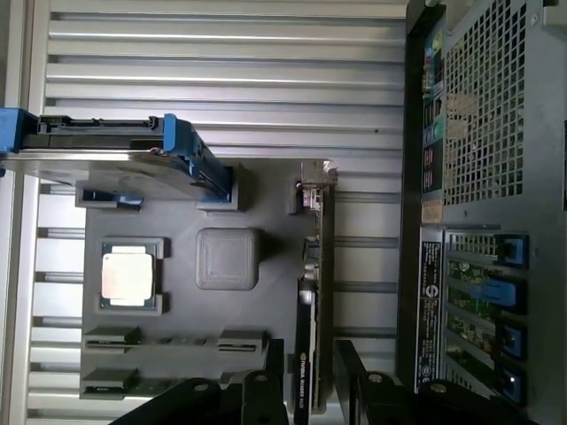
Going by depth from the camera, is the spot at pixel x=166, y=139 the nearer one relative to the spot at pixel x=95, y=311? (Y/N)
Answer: Y
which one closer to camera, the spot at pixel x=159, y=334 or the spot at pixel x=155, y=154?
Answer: the spot at pixel x=155, y=154
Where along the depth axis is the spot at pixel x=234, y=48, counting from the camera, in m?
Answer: about 0.317 meters
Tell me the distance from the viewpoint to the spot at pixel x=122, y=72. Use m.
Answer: about 0.318 meters
